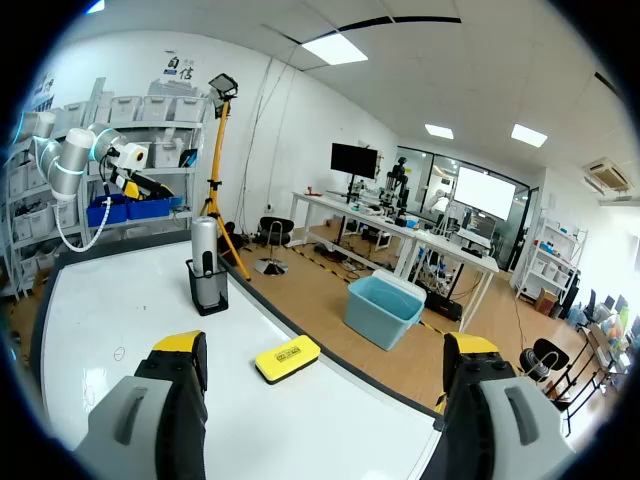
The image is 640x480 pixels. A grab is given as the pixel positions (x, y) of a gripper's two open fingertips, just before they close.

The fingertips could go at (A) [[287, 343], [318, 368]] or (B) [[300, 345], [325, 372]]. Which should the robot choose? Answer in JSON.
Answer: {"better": "A", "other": "finger_hits_object"}

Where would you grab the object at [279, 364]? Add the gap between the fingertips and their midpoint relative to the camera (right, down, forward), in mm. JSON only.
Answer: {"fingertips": [[261, 351], [294, 386]], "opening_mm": 90, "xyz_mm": [-79, 202, 296]}

